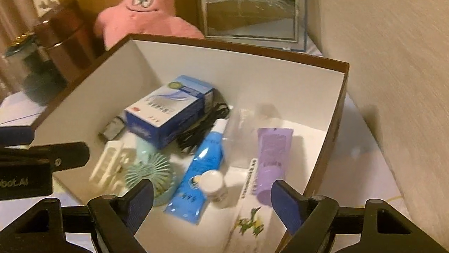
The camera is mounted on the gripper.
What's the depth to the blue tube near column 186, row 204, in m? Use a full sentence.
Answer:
The blue tube near column 186, row 204 lies at roughly 0.304 meters from the camera.
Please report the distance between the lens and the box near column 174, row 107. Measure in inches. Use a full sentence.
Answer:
The z-distance from the camera to the box near column 174, row 107 is 13.5 inches.
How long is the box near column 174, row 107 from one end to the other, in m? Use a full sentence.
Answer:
Measured along its longest side, the box near column 174, row 107 is about 0.125 meters.
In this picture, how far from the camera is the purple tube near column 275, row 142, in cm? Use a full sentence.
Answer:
From where the picture was taken, the purple tube near column 275, row 142 is about 29.7 centimeters away.
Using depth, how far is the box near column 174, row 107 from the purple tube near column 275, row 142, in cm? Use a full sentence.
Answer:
The distance separating the box near column 174, row 107 and the purple tube near column 275, row 142 is roughly 13.7 centimeters.
